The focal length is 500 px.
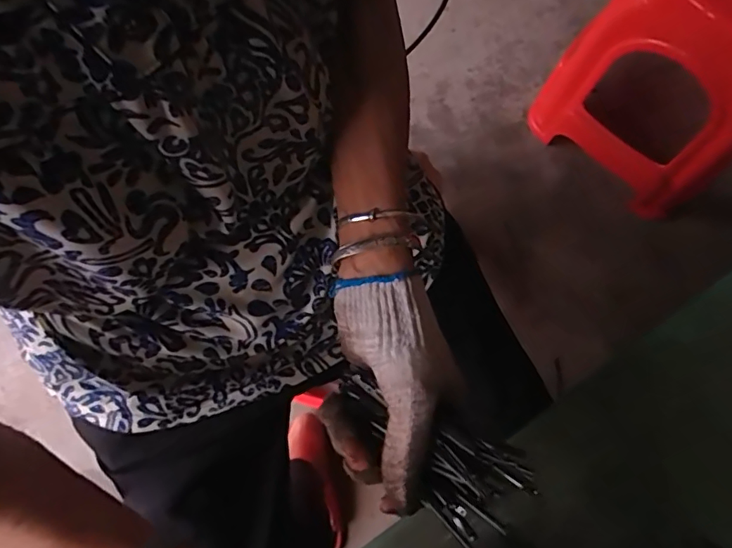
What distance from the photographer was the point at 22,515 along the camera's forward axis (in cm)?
31.4

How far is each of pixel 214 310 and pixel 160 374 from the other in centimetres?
10.3

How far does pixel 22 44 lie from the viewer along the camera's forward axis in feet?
0.58

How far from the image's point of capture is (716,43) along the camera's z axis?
588mm

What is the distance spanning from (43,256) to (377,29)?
24.1 centimetres

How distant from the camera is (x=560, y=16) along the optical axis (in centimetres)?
106.9

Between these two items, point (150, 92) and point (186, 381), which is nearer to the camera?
point (150, 92)

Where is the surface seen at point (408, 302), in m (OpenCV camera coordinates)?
(0.027, 0.016, 0.292)

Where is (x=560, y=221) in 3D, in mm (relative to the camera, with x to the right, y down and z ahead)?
(413, -111, 994)

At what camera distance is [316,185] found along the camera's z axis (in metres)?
0.37

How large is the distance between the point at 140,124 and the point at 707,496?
0.46m

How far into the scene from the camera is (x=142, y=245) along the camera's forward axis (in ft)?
0.91

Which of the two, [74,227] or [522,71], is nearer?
[74,227]

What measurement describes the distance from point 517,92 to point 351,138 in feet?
2.92

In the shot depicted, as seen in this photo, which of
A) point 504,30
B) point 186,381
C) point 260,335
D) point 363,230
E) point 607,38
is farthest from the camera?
point 504,30

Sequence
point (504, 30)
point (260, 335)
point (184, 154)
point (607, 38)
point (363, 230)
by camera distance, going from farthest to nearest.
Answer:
point (504, 30) → point (607, 38) → point (260, 335) → point (363, 230) → point (184, 154)

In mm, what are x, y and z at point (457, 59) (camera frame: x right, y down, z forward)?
(213, -492, 1082)

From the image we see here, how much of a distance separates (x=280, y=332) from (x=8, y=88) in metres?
0.25

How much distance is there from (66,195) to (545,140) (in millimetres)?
967

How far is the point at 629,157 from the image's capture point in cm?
84.0

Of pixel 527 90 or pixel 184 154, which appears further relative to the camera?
pixel 527 90

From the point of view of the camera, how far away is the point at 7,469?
1.103 ft

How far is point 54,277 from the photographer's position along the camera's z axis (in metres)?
0.30
